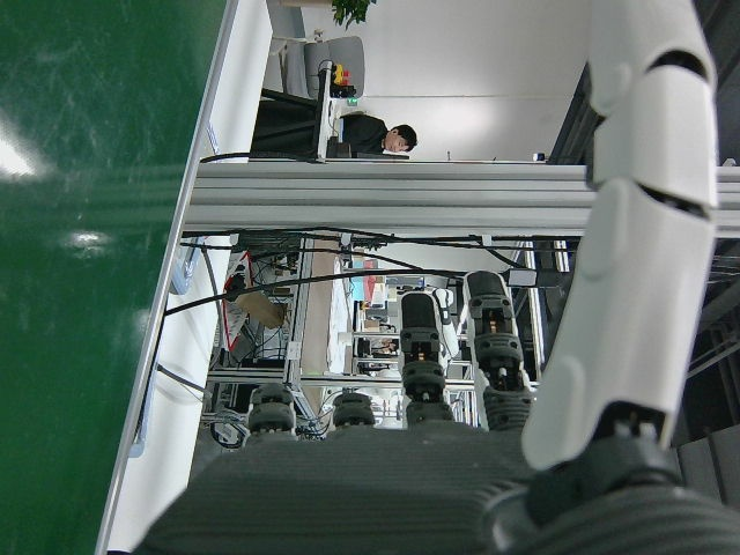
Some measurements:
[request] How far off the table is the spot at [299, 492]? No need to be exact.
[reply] 4 inches
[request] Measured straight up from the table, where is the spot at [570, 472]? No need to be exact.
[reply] 6 inches
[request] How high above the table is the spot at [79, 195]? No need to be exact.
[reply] 0 inches
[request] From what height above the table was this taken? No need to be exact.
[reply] 5 inches
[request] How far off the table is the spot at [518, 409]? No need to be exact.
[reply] 7 inches
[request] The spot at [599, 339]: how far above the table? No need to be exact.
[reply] 6 inches
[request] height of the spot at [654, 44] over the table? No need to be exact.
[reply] 6 inches
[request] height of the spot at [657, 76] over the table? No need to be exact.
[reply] 6 inches
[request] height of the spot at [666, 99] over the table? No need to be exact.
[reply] 6 inches
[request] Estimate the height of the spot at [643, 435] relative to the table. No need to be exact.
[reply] 6 inches
